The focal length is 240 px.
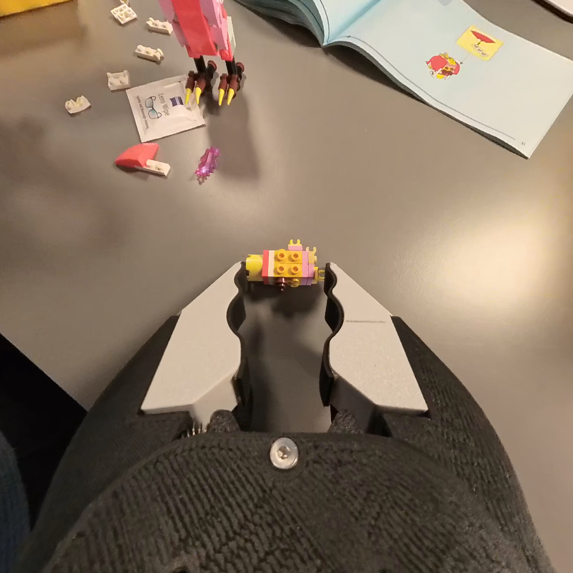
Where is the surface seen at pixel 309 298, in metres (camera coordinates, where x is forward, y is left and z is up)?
(0.150, -0.015, -0.008)

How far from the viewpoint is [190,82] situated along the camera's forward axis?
0.607 ft

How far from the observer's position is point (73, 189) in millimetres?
171

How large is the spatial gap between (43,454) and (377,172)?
32.9 centimetres

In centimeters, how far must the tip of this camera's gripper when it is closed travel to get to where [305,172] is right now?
7.6

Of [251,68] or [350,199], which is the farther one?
[251,68]

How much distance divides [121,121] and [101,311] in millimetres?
152

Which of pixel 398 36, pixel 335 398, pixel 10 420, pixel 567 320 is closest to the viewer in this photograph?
pixel 335 398

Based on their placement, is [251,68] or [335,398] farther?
[251,68]

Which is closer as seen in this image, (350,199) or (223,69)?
(350,199)

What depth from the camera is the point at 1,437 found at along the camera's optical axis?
6.73 inches

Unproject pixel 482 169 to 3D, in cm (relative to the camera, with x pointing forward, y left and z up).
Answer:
(17.7, -14.5, 8.6)

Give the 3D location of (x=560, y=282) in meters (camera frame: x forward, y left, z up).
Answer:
(0.153, -0.174, 0.003)

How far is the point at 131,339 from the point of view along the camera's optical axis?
14.2 centimetres

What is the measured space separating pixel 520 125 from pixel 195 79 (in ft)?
0.842

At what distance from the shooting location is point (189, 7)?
0.138m

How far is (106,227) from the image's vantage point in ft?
0.535

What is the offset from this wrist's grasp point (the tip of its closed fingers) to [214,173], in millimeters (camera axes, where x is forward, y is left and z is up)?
(23, 52, 69)

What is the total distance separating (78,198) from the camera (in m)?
0.169

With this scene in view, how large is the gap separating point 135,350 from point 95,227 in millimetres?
90

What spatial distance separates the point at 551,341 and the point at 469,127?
0.164 metres

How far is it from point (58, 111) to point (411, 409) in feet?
0.998

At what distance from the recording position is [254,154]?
0.593 feet

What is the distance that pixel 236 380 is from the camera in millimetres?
71

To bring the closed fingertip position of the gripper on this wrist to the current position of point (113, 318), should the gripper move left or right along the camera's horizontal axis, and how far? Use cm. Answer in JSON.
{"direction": "left", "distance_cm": 10.4}

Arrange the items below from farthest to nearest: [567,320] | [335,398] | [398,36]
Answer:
1. [398,36]
2. [567,320]
3. [335,398]

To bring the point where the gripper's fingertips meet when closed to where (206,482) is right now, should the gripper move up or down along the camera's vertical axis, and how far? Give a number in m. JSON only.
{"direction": "down", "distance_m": 0.051}
